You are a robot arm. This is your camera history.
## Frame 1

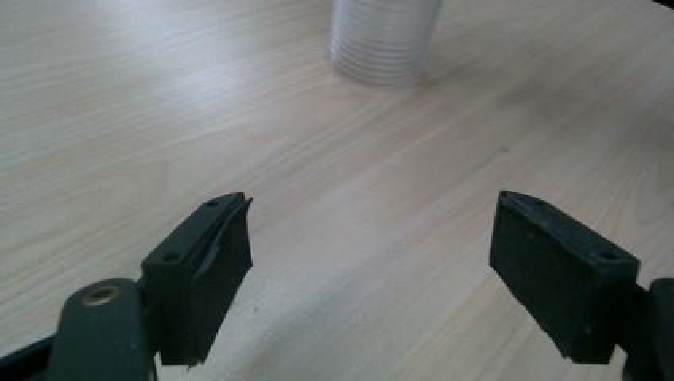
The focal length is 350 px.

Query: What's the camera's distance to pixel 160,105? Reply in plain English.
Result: I'd estimate 207 mm.
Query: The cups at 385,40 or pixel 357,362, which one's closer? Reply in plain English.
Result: Pixel 357,362 is in front.
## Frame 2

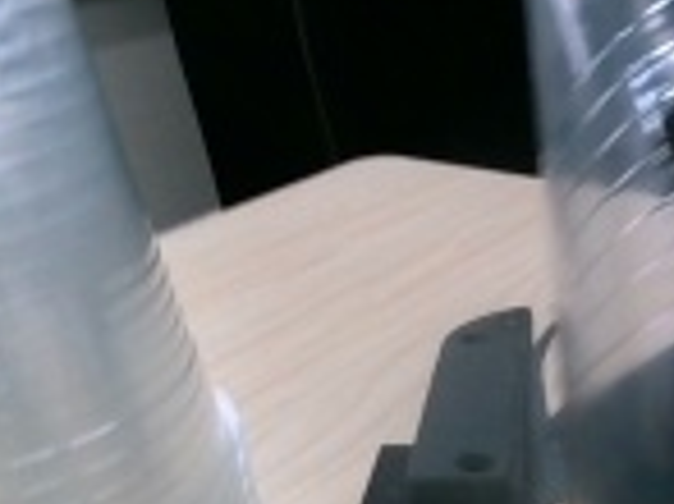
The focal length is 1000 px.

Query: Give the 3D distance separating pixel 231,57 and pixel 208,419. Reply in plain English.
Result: I'd say 1333 mm.
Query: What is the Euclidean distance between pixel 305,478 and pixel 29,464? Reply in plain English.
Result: ~185 mm
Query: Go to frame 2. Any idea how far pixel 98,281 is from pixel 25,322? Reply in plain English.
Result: Estimated: 13 mm.
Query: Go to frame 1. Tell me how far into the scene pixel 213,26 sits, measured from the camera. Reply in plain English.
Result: About 269 mm from the camera.
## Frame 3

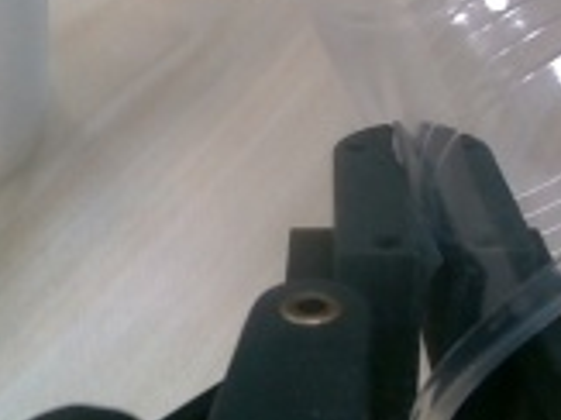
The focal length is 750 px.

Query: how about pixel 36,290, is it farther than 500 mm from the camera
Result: No.
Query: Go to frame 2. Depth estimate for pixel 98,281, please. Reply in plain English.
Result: 169 mm, roughly.
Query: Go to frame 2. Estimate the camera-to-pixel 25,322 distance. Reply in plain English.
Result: The depth is 163 mm.
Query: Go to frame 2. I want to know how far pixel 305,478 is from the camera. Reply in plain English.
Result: Maybe 341 mm.
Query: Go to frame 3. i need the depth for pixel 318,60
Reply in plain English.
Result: Close to 273 mm.
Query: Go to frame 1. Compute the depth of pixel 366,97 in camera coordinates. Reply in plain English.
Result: Its depth is about 235 mm.
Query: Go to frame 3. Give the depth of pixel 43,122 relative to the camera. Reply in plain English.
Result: Maybe 225 mm.
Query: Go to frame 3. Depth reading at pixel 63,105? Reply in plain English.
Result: 237 mm, roughly.
